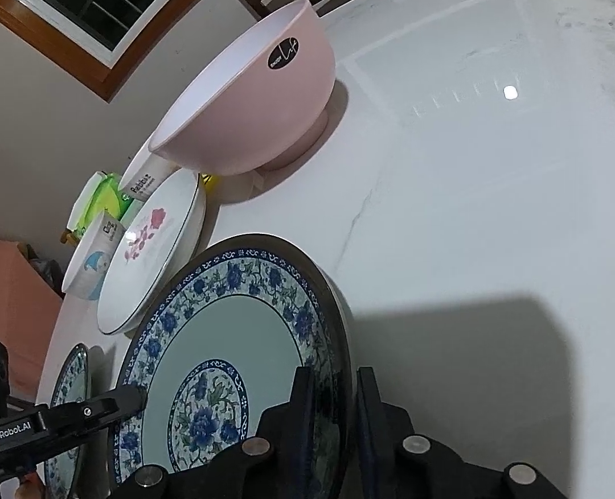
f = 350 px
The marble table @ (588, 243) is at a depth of 9cm.
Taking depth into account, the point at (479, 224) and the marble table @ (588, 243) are 5cm apart.
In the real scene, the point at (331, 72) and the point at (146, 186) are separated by 24cm, point to point.
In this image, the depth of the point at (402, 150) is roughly 18cm.
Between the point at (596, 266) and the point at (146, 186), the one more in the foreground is the point at (596, 266).
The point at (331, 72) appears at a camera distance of 20cm.
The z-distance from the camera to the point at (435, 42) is 22cm.
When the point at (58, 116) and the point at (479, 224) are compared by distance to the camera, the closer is the point at (479, 224).
